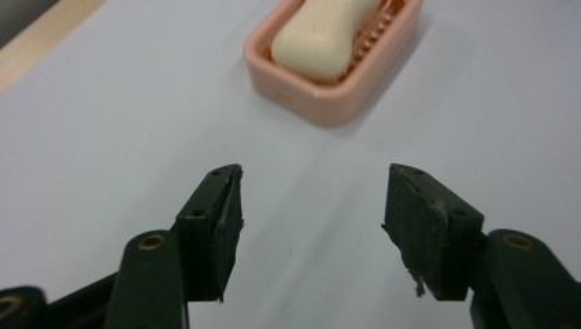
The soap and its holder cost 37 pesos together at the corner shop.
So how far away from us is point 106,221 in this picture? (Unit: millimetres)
196 mm
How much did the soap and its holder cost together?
37 pesos
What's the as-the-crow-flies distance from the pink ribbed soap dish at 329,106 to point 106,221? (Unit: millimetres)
166 mm
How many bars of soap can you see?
One
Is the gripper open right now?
Yes, it's open
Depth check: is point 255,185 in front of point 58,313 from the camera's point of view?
no
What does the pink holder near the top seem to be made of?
Plastic
